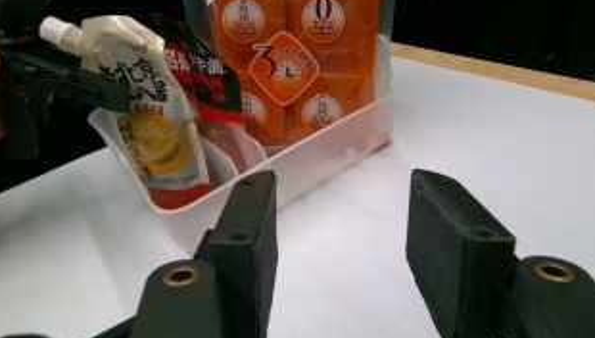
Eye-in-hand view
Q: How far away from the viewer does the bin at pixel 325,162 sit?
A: about 33.9 cm
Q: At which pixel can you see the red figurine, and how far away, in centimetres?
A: I can't see the red figurine here.
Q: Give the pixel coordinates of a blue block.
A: I'd need a view that shows the blue block, and this one doesn't.
